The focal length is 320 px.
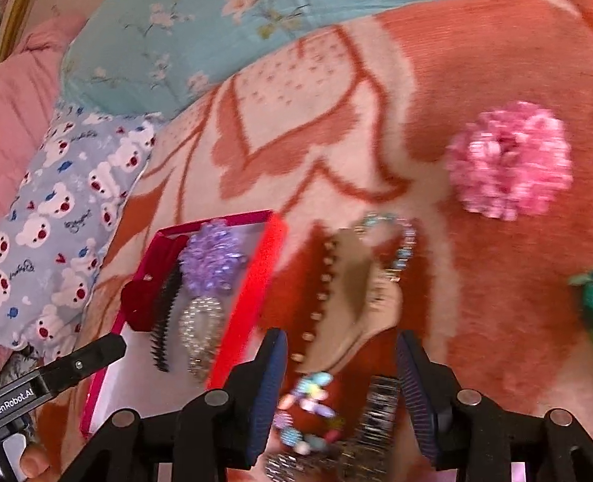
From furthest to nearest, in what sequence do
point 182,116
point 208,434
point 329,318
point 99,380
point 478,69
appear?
point 182,116
point 99,380
point 478,69
point 329,318
point 208,434

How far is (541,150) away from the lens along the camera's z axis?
0.157 m

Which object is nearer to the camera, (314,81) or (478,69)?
(478,69)

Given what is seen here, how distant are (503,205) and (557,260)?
2.11 inches

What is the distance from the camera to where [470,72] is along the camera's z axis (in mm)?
264

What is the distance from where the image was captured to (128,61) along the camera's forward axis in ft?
1.640

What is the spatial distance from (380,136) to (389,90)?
0.068 metres

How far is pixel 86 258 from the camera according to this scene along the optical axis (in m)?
0.504

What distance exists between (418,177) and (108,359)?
0.282m

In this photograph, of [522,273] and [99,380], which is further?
[99,380]

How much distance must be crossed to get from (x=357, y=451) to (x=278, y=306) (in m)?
0.135

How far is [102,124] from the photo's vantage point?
0.563m

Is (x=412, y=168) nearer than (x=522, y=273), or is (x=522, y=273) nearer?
(x=522, y=273)

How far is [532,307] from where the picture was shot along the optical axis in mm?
142

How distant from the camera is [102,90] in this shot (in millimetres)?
573

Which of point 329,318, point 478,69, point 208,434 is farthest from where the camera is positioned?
point 478,69

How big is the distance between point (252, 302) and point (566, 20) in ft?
1.489

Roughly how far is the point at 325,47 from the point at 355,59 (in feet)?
0.160

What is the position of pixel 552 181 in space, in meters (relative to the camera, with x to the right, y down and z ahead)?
(0.157, -0.039, 0.152)

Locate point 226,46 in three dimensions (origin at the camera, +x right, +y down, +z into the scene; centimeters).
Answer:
(-12.3, -31.4, 44.8)

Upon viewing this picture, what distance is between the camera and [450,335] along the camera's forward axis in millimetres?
171

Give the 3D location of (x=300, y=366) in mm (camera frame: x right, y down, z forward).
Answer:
(1, 83, 204)

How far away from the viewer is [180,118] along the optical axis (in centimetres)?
56.4
